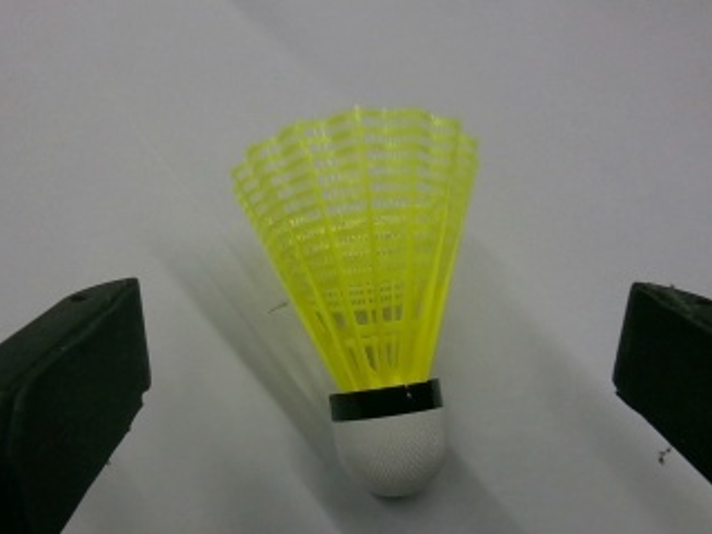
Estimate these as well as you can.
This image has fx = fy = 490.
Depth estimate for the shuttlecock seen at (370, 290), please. 10.4 centimeters
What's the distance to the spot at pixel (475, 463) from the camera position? 12.7 centimeters
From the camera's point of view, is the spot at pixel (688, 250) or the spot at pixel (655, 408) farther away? the spot at pixel (688, 250)
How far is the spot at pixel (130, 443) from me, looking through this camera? 11.6 centimeters
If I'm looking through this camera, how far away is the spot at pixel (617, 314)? 15.8 centimeters
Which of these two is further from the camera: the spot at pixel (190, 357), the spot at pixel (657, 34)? the spot at pixel (657, 34)
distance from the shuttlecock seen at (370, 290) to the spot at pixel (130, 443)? 7.1 centimeters
